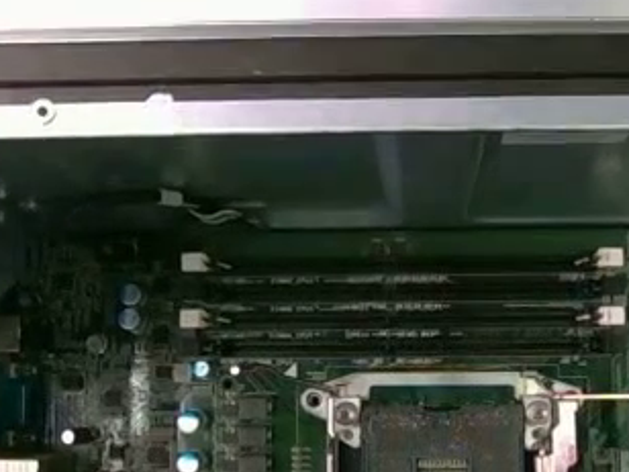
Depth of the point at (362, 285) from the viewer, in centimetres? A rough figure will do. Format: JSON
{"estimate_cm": 30}
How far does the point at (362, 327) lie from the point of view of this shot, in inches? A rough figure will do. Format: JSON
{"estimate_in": 12}
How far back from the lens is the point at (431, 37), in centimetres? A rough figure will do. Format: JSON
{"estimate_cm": 16}
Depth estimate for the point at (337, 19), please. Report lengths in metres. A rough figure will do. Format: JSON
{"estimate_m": 0.34}
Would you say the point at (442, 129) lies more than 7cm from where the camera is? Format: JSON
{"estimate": true}
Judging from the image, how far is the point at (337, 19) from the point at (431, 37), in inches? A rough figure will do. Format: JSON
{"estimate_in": 7}
